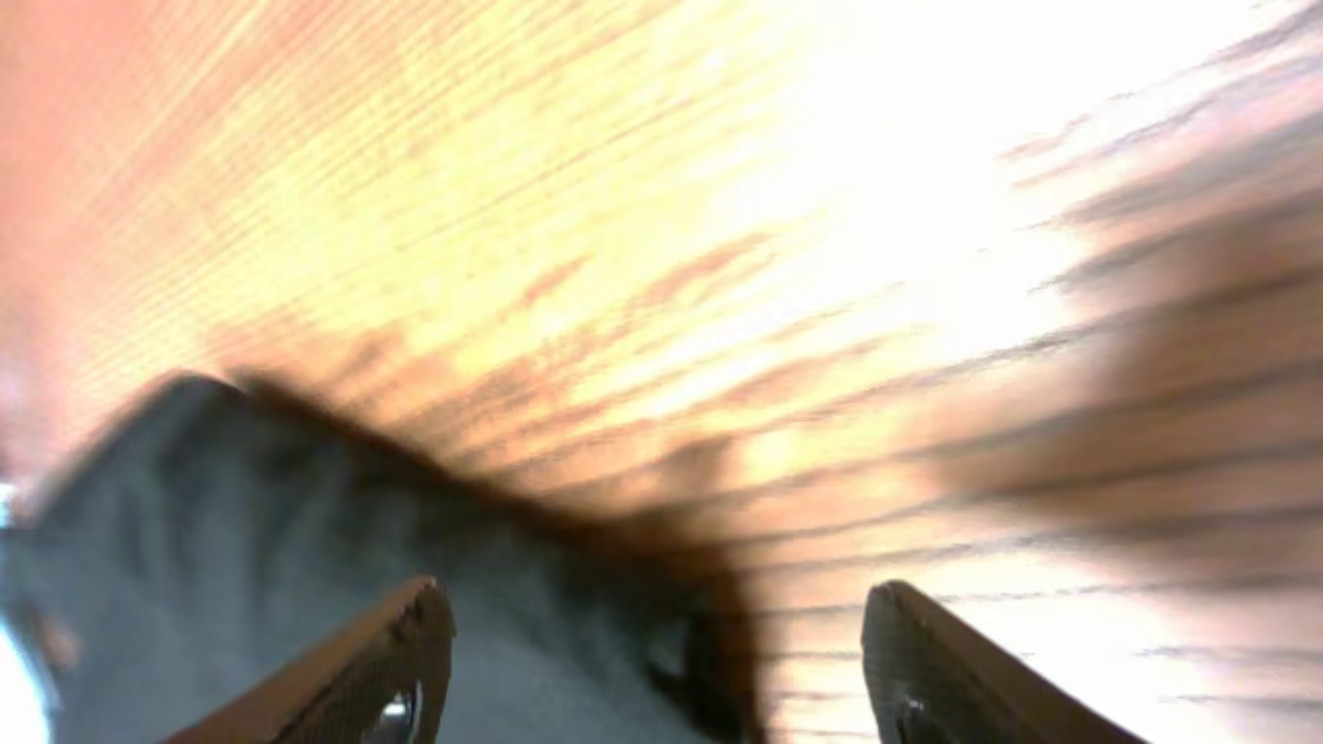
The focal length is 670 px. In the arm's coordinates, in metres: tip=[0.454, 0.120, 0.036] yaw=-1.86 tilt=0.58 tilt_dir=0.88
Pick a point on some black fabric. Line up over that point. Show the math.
Black fabric: at (232, 530)
Going straight down, the gripper lands at: (766, 511)
Offset right in the image ≈ -0.156 m
Offset up in the image ≈ -0.034 m
Image right, in the arm's axes = (cos(yaw), sin(yaw)) = (cos(-1.86), sin(-1.86)) = (-0.285, -0.958)
Image up, in the arm's axes = (-sin(yaw), cos(yaw)) = (0.958, -0.285)
Move = offset right × image right + offset up × image up = -0.156 × (-0.285, -0.958) + (-0.034) × (0.958, -0.285) = (0.012, 0.159) m
New position = tip + move = (0.454, 0.120) + (0.012, 0.159) = (0.466, 0.279) m
Distance to move = √(0.012² + 0.159²) = 0.159 m
Lined up already (within 0.02 m)? 0.159 ≥ 0.02, so no
